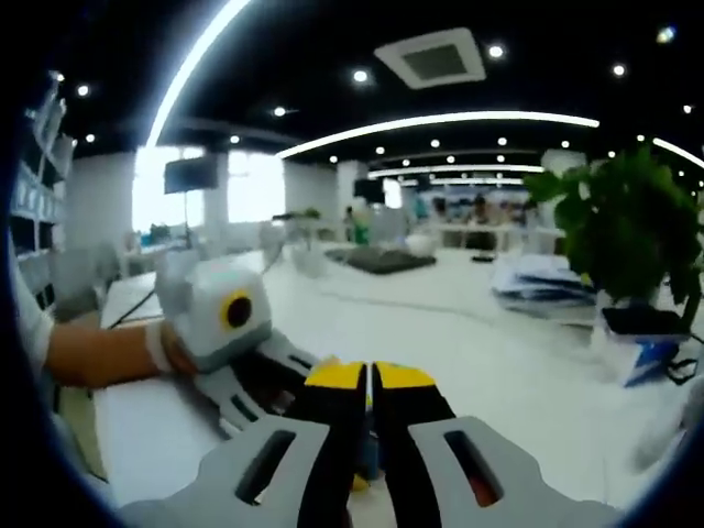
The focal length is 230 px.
The camera's distance to the surface at (276, 157) comes out to 475 centimetres.
The distance from the camera to the surface at (347, 89) is 285 centimetres.
The surface at (327, 381) is at a depth of 8 centimetres.
The estimated distance from the surface at (413, 251) to the surface at (327, 381) is 67 centimetres.
When the surface at (413, 251) and the surface at (355, 125) are compared by distance to the camera, the closer is the surface at (413, 251).
The surface at (342, 113) lies at roughly 366 centimetres from the camera.
